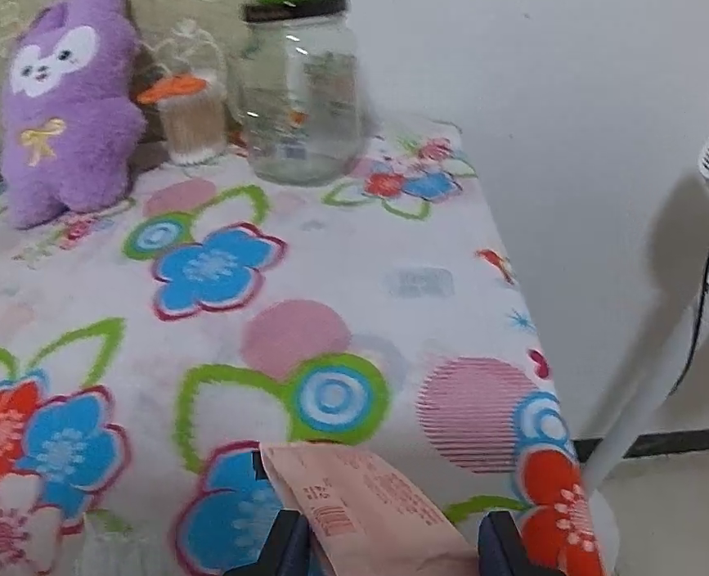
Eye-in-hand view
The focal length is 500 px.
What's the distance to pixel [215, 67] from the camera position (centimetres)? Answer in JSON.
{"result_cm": 45.9}
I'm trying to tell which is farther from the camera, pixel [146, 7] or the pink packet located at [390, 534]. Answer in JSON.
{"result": "pixel [146, 7]"}
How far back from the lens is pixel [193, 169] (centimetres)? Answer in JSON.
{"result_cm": 42.6}
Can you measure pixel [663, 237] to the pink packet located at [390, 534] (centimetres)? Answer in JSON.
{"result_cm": 63.1}
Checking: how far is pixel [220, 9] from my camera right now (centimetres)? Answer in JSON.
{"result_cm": 42.2}
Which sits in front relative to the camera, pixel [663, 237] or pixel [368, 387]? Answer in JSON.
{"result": "pixel [368, 387]"}
